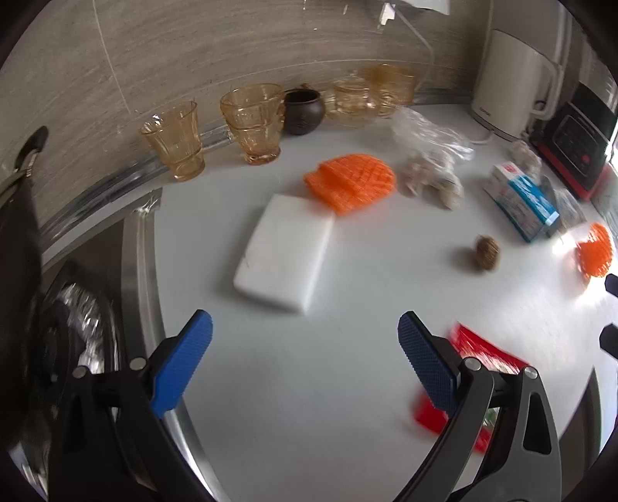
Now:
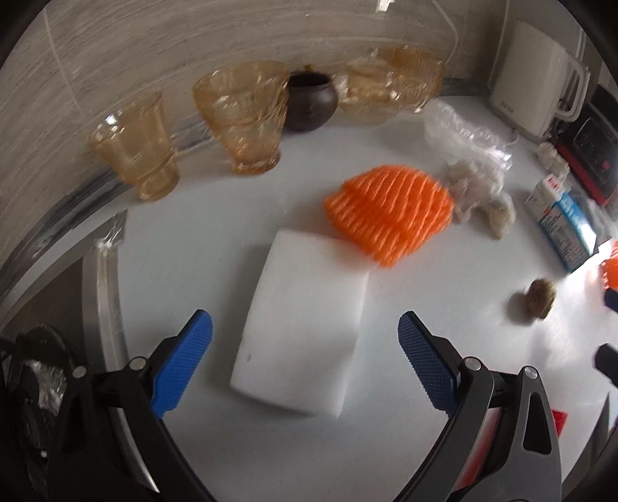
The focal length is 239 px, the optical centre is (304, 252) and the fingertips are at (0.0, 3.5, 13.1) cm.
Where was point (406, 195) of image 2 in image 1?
[359, 170]
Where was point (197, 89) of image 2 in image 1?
[222, 102]
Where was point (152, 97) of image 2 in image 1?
[189, 105]
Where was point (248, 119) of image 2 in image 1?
[257, 124]
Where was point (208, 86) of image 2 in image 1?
[230, 100]
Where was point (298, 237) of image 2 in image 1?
[286, 198]
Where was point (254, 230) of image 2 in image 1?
[257, 198]
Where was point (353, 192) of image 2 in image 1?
[323, 169]
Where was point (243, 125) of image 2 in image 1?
[253, 129]
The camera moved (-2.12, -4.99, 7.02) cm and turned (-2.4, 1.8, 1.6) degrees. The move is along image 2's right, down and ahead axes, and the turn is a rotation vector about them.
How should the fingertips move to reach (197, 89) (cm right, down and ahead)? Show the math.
In image 1: (222, 102)
Lens distortion: too large to triangulate
Estimated depth: about 13.6 cm
Right of the camera: about -8.1 cm
Down from the camera: about -12.4 cm
From the fingertips = (right, down, depth) - fingertips = (-8.1, -12.4, 13.6) - (0.0, 3.5, 13.1) = (-8.1, -15.9, 0.5) cm
Between the fingers? no
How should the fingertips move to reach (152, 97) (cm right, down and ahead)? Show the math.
In image 1: (189, 105)
Lens distortion: too large to triangulate
Estimated depth: about 14.2 cm
Right of the camera: about -13.2 cm
Down from the camera: about -13.4 cm
From the fingertips = (right, down, depth) - fingertips = (-13.2, -13.4, 14.2) - (0.0, 3.5, 13.1) = (-13.2, -16.9, 1.1) cm
Between the fingers? no
